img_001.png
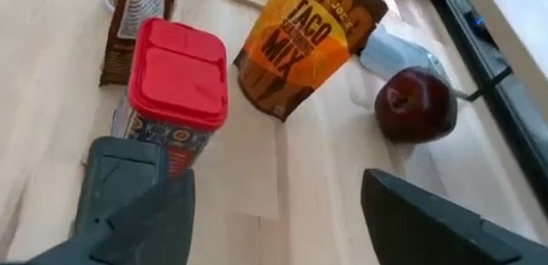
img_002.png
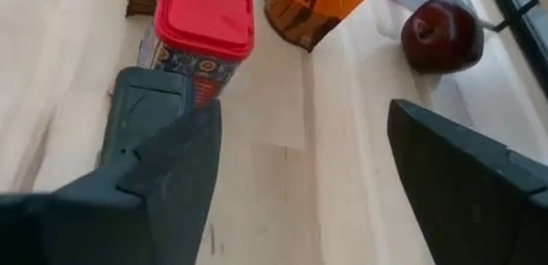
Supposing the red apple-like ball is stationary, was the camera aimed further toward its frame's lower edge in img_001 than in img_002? no
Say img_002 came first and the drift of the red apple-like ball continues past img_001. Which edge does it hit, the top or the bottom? the bottom
